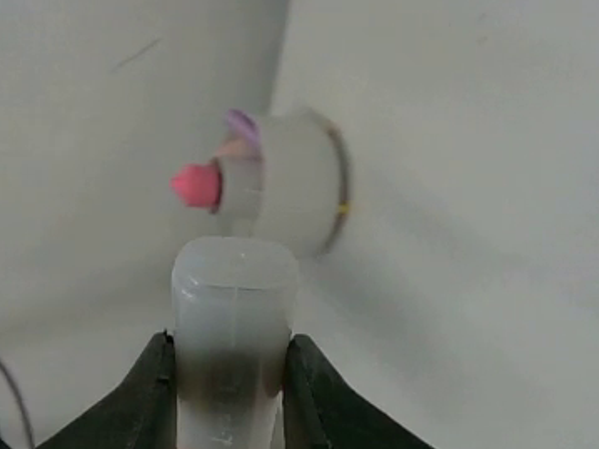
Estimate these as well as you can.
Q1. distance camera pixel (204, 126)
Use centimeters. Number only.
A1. 89.8

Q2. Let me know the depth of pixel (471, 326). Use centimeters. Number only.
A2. 48.9

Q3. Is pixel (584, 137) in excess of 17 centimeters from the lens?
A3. yes

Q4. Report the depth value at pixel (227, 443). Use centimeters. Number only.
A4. 15.7

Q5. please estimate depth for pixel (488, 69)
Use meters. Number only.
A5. 0.483

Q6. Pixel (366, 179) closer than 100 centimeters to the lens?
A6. yes

